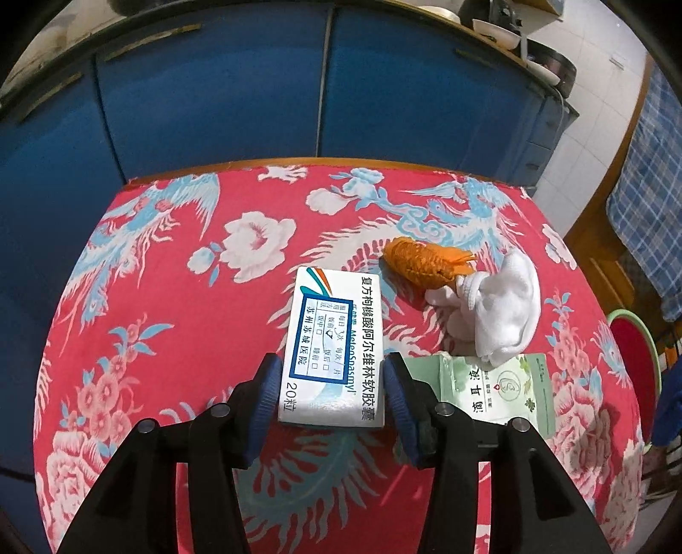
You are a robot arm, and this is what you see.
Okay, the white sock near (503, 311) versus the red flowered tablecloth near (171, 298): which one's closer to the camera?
The white sock.

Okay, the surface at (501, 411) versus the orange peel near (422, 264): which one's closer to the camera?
The surface at (501, 411).

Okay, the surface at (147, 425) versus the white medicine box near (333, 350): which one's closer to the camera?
The surface at (147, 425).

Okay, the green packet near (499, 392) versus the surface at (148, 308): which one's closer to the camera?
The green packet near (499, 392).

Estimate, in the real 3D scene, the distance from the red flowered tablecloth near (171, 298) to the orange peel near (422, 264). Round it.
About 17 cm.

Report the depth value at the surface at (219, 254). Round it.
Approximately 18 cm.

